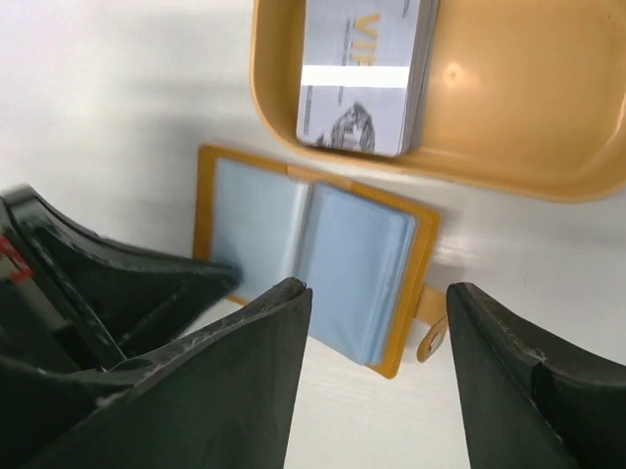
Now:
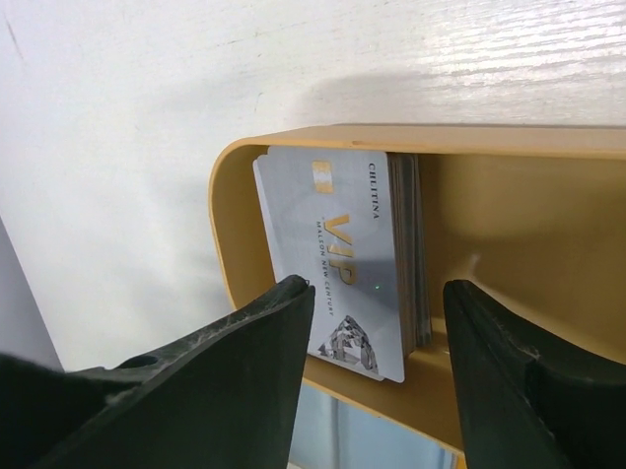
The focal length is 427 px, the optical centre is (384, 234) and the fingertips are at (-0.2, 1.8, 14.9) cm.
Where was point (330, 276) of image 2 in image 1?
[348, 68]
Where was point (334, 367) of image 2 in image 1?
[331, 151]
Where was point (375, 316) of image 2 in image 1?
[383, 98]
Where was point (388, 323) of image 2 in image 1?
[395, 103]
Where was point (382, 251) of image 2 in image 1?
[401, 49]
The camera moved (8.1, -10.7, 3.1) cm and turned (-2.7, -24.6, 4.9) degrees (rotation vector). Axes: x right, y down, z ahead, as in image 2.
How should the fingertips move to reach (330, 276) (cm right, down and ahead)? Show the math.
Same point in image 1: (348, 68)
Lens distortion: small
Without the rotation = (348, 68) rotated by (2.7, 24.6, -4.9) degrees = (522, 31)
Disparity in y = 31 - 276 = -245 px
Pixels from centre = 31 - 234 = -203 px
Depth = (focal length × move down - pixels from centre × move ahead) / disparity = (427 × (-10.7) - (-203) × 3.1) / (-245) = (-4568.9 - (-629.3)) / (-245) = -3939.6 / (-245) = 16.1 cm
Right of the camera = (x - centre x) × depth / focal length = (330 - 384) × 16.1 / 427 = -2.0 cm
Down from the camera = (y - centre y) × depth / focal length = (276 - 234) × 16.1 / 427 = 1.6 cm
Offset = (right, down, depth) - fingertips = (-2.0, 1.6, 16.1) - (-0.2, 1.8, 14.9) = (-1.8, -0.2, 1.2) cm
Between the fingers? maybe
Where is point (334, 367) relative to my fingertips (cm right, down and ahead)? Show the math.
Same point in image 1: (331, 151)
Lens distortion: small
Without the rotation = (331, 151) rotated by (2.7, 24.6, -4.9) degrees = (511, 123)
Disparity in y = 123 - 367 = -244 px
Pixels from centre = 123 - 234 = -111 px
Depth = (focal length × move down - pixels from centre × move ahead) / disparity = (427 × (-10.7) - (-111) × 3.1) / (-244) = (-4568.9 - (-344.1)) / (-244) = -4224.8 / (-244) = 17.3 cm
Right of the camera = (x - centre x) × depth / focal length = (334 - 384) × 17.3 / 427 = -2.0 cm
Down from the camera = (y - centre y) × depth / focal length = (367 - 234) × 17.3 / 427 = 5.4 cm
Offset = (right, down, depth) - fingertips = (-2.0, 5.4, 17.3) - (-0.2, 1.8, 14.9) = (-1.8, 3.6, 2.4) cm
Between the fingers? no
